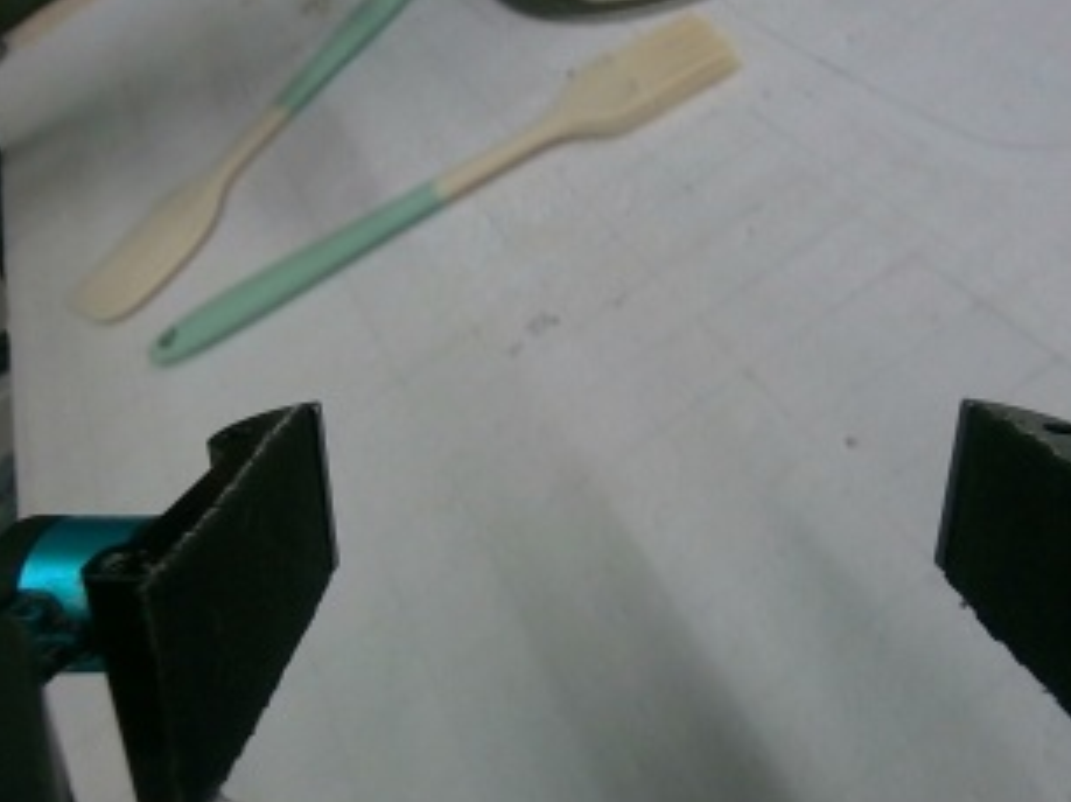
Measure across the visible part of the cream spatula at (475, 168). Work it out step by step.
True size ≈ 19.7 cm
Endpoints: (163, 334), (719, 39)
Size in pixels = √((719 - 163)² + (334 - 39)²) = 629 px
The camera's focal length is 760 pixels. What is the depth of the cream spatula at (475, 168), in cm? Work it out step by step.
Depth = focal length · true size / size in pixels = 760 · 19.7 / 629 = 23.8 cm
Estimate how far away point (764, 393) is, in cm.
17.0
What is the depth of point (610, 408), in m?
0.181
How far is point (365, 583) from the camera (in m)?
0.178
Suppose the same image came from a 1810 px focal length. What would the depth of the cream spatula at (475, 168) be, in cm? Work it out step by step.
Depth = focal length · true size / size in pixels = 1810 · 19.7 / 629 = 56.7 cm
